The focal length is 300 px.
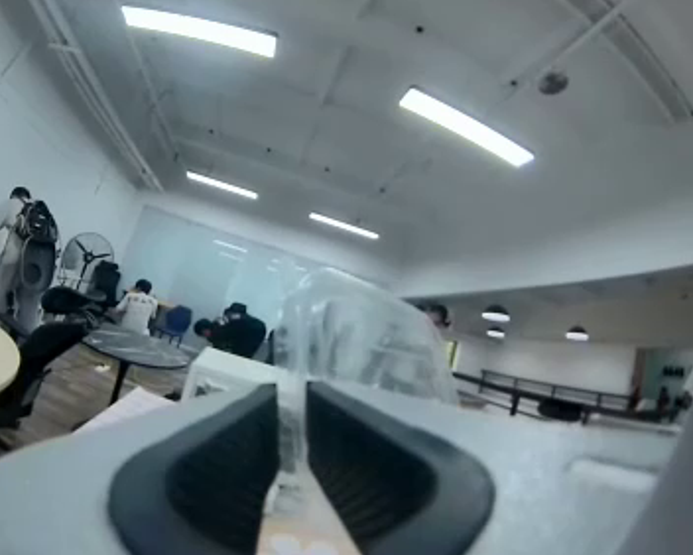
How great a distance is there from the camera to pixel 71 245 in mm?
3044

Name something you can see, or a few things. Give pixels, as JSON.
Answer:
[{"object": "clear plastic lid", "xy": [357, 327]}]

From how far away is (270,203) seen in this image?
523.8cm

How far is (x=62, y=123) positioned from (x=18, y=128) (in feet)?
2.12

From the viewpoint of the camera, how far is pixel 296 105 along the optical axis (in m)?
3.26

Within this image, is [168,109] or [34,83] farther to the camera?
[168,109]

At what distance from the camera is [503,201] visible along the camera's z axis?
14.392ft

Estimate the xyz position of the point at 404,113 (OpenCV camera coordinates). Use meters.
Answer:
(0.731, -1.857, 3.156)

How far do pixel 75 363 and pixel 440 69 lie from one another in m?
4.63

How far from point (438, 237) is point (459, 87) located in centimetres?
302.3

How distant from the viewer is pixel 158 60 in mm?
2530

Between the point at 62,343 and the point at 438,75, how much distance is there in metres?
3.50

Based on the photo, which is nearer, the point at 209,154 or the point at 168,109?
the point at 168,109

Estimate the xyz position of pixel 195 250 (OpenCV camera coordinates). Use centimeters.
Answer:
(-261.8, -43.0, 474.7)

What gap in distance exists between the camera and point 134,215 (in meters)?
4.42

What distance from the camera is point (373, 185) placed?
16.585 feet

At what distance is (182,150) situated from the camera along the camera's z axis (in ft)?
14.93

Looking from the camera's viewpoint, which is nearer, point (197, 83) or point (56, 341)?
point (56, 341)
